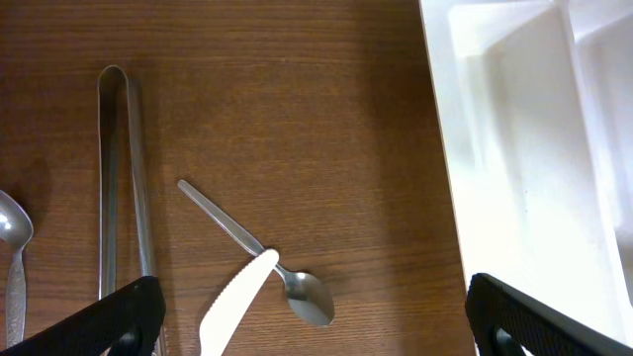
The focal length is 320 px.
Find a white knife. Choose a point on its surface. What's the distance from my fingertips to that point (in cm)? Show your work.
Where the fingertips would meet: pixel (314, 292), depth ≈ 9.5 cm
White knife: pixel (221, 320), depth ≈ 21.6 cm
Forward = object depth - fingertip depth = 21.6 - 9.5 = 12.1 cm
Right of the fingertips ≈ -6.4 cm
Down from the fingertips ≈ 6.2 cm
Distance = √(forward² + right² + down²) = √(12.1² + (-6.4)² + 6.2²) = 15.0 cm
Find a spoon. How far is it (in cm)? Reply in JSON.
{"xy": [311, 301], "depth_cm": 21.0}
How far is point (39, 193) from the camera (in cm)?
22.0
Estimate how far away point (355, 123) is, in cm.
23.8
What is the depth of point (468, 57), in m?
0.245
